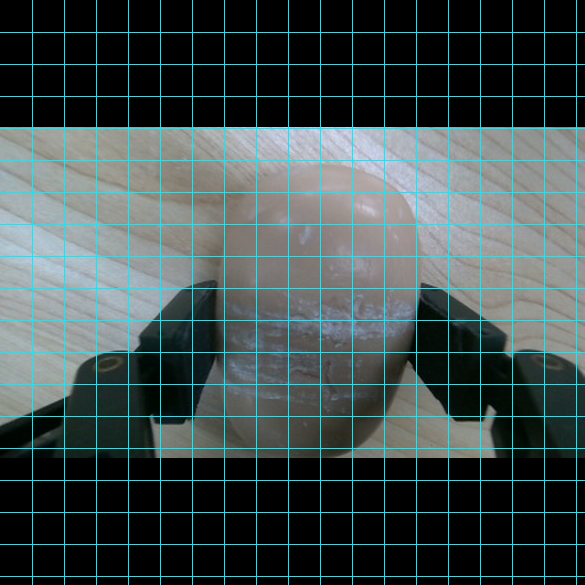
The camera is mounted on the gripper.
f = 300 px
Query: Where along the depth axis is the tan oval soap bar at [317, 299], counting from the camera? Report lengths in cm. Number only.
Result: 6.7
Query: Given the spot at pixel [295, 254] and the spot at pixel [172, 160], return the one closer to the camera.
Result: spot at pixel [295, 254]
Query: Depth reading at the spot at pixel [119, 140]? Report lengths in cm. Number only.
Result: 8.7
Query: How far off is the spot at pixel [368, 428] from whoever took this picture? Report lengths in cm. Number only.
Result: 8.0
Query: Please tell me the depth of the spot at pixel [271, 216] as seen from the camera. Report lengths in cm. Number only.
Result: 6.7
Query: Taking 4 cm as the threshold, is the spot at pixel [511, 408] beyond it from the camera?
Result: yes
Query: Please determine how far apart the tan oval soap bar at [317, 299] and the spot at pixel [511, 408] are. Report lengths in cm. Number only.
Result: 4.7
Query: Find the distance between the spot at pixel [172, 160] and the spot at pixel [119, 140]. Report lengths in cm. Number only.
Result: 1.6
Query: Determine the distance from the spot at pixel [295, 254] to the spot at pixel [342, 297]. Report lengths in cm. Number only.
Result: 1.4
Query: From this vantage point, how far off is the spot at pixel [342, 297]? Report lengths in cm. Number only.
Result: 6.8
